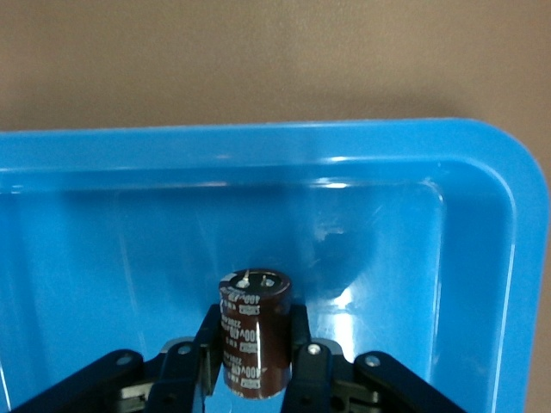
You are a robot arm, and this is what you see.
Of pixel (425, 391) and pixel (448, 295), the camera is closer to pixel (425, 391).
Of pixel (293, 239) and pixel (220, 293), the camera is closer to pixel (220, 293).
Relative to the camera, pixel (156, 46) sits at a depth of 5.5 inches.
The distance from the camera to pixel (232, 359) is 5.0 inches.
